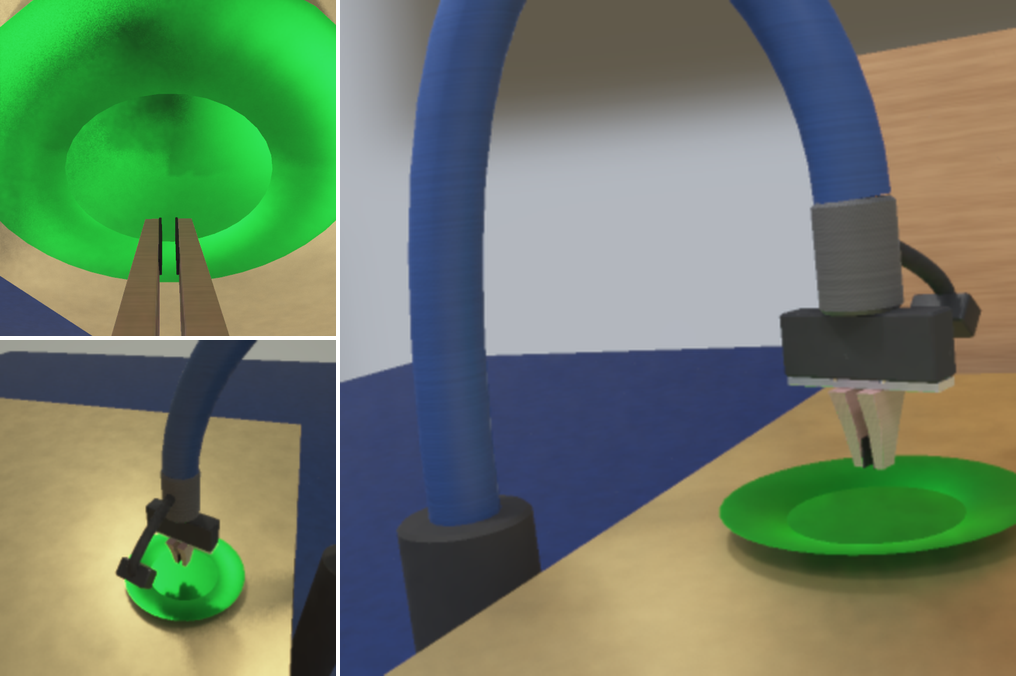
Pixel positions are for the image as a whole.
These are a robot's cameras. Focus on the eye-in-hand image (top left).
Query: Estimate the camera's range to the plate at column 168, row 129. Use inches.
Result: 4.5
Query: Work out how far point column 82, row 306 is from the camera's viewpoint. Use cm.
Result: 26.9
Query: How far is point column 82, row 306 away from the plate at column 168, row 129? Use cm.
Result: 24.4
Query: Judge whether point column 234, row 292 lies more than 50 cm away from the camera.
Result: no
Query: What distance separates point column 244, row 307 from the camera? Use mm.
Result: 273
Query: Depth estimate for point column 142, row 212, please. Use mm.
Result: 155
